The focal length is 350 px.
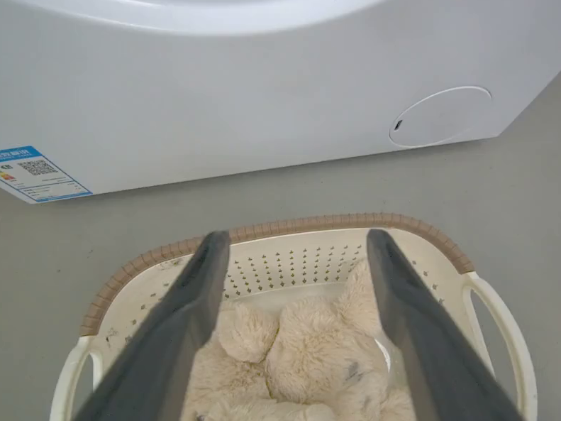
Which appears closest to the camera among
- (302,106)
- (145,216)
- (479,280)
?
(479,280)

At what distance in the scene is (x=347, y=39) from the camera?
0.880 ft

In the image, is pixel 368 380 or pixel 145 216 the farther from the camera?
pixel 145 216

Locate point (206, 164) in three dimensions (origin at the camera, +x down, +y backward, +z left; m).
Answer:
(-0.053, -0.416, 0.087)

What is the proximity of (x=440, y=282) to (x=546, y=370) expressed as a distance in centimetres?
22.2

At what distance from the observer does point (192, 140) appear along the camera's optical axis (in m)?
0.37

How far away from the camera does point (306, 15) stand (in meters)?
0.25

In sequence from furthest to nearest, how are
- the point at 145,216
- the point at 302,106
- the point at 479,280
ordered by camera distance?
the point at 145,216, the point at 302,106, the point at 479,280

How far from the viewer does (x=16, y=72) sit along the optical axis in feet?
0.86

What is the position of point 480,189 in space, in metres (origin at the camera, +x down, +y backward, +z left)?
(-0.029, -0.453, -0.269)

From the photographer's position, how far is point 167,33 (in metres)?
0.25

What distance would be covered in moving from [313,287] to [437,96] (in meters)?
0.24

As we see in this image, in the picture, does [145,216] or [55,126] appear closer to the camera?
[55,126]

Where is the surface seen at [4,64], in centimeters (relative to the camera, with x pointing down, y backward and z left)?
(-10.2, -25.3, 19.3)

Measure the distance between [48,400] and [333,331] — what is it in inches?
12.90

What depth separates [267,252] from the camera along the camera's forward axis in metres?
0.30

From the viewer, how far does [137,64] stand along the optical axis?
269mm

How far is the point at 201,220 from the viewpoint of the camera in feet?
1.49

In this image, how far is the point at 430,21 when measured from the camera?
0.856 ft

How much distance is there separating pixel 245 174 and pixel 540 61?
0.35 m

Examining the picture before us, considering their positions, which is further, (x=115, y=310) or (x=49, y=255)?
(x=49, y=255)

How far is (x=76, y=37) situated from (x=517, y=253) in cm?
49.7

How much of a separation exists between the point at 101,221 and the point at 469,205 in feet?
1.57
